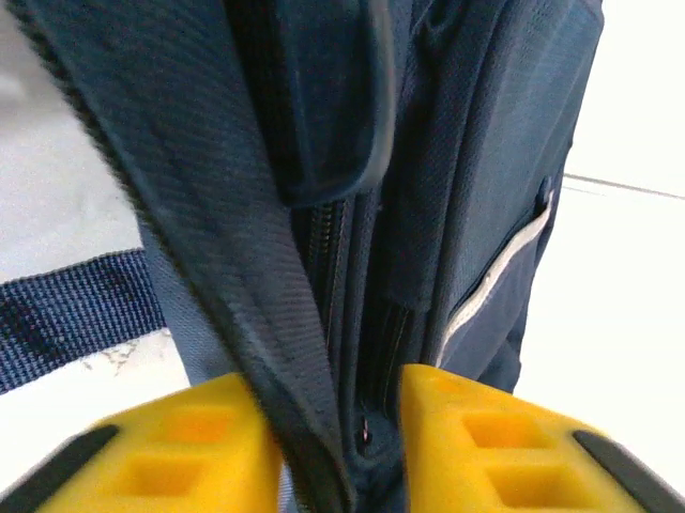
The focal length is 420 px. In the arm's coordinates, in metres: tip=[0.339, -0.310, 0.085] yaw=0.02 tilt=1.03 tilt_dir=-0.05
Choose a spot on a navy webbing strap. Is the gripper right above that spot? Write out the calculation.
Navy webbing strap: pixel (70, 314)
Going straight down, the gripper lands at: (150, 286)
Gap right in the picture ≈ -0.022 m
Gap up in the picture ≈ 0.004 m
Picture right, in the arm's axes = (cos(yaw), sin(yaw)) = (cos(0.02), sin(0.02)) = (1.000, 0.020)
Picture up, in the arm's axes = (-sin(yaw), cos(yaw)) = (-0.020, 1.000)
Move = gap right × picture right + gap up × picture up = -0.022 × (1.000, 0.020) + 0.004 × (-0.020, 1.000) = (-0.022, 0.004) m
Goal = tip + move = (0.339, -0.310) + (-0.022, 0.004) = (0.317, -0.306) m
Length of the move = √((-0.022)² + 0.004²) = 0.022 m
Lined up (within 0.02 m)? 0.022 ≥ 0.02, so no
